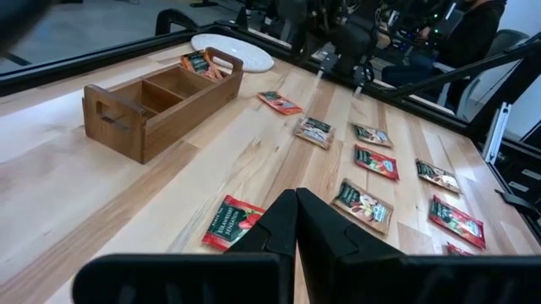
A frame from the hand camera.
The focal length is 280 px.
Question: Where is the small wooden box seen at <141, 114> left-right relative to the gripper fingers, and how far? (Unit: mm) Leave out the unit. Use signs: + is right.
Answer: -137

Question: In this image, how far are the gripper's fingertips from the red sachet seen at <451, 219>? (Unit: mm) Leave out the unit.
Answer: 374

Question: To aim straight at the small wooden box seen at <141, 114>, how far up or down in the gripper frame should the gripper travel? (Unit: mm) Leave out the unit. Count up as positive.
Answer: +2

